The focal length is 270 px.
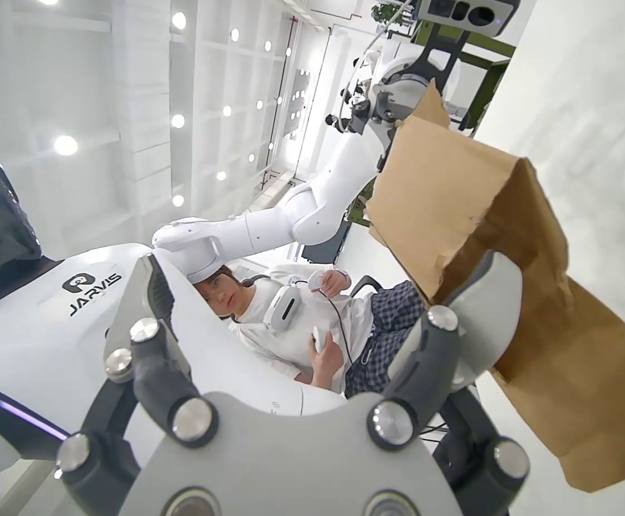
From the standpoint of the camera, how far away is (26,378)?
24.6 cm

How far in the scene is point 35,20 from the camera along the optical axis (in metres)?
2.250

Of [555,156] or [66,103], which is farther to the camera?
[66,103]

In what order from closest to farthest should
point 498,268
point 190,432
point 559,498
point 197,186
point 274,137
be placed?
point 190,432, point 498,268, point 559,498, point 197,186, point 274,137

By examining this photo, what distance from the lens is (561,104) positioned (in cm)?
29.7

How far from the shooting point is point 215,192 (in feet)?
18.965

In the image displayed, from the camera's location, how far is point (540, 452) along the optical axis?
0.230 meters

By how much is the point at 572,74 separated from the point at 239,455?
0.487 m

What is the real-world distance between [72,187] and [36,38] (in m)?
1.807

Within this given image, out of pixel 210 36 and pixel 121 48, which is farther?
pixel 210 36

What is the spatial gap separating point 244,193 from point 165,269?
21.742ft

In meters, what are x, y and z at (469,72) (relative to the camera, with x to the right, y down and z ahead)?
(0.506, -0.596, 0.783)

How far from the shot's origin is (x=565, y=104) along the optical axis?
0.292 metres

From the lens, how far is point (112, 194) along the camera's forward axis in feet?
12.820

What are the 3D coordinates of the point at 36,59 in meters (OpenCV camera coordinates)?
(-3.167, -2.250, 2.443)

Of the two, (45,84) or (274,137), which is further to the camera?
(274,137)

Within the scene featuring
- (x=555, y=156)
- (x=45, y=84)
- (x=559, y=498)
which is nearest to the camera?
(x=559, y=498)

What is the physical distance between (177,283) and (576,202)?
516mm

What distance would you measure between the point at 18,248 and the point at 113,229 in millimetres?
4510

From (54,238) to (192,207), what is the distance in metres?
2.323

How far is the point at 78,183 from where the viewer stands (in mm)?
3392

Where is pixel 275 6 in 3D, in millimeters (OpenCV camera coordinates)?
(-817, -5452, 5073)

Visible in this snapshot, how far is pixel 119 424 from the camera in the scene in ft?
0.228
